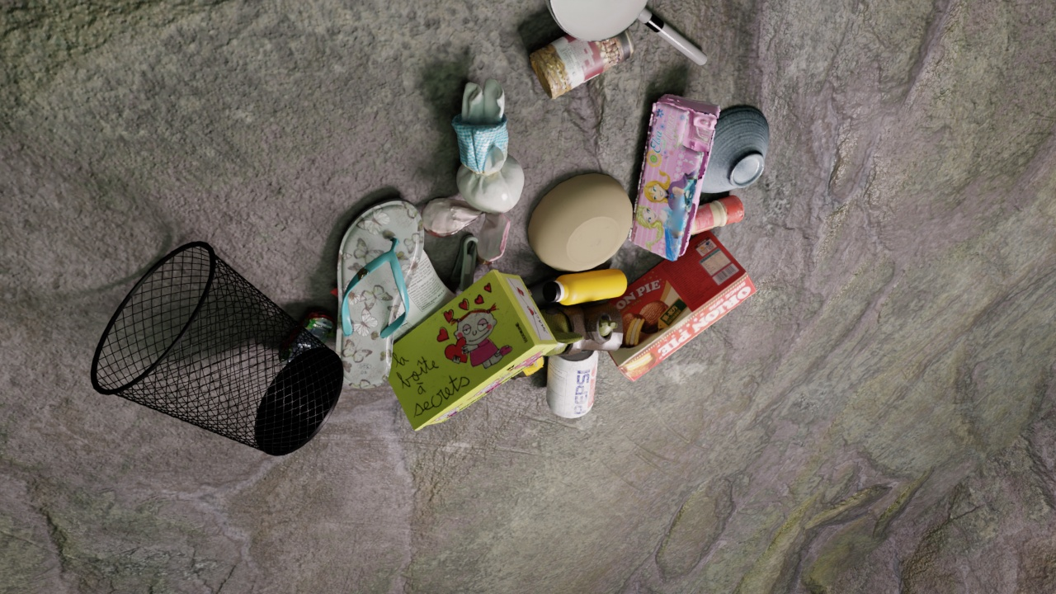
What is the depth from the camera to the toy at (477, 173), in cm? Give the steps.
Edge pixels: (496, 80), (444, 236)
True size across the view ~ 19.3 cm
Size in pixels = sqrt((496 - 444)**2 + (236 - 80)**2) = 164 px
Focal length ~ 760 px
Depth = focal length * true size / size in pixels = 760 * 19.3 / 164 = 89.4 cm
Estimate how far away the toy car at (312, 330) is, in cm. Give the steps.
Edge pixels: (281, 344), (334, 344)
True size across the view ~ 6.9 cm
Size in pixels = 334 - 281 = 53 px
Depth = focal length * true size / size in pixels = 760 * 6.9 / 53 = 98.9 cm
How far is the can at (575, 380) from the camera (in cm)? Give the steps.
Edge pixels: (573, 354), (573, 418)
True size across the view ~ 10.4 cm
Size in pixels = 418 - 354 = 64 px
Depth = focal length * true size / size in pixels = 760 * 10.4 / 64 = 123.5 cm
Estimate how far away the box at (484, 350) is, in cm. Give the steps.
Edge pixels: (396, 396), (535, 303)
True size across the view ~ 22.5 cm
Size in pixels = sqrt((535 - 396)**2 + (396 - 303)**2) = 167 px
Depth = focal length * true size / size in pixels = 760 * 22.5 / 167 = 102.4 cm
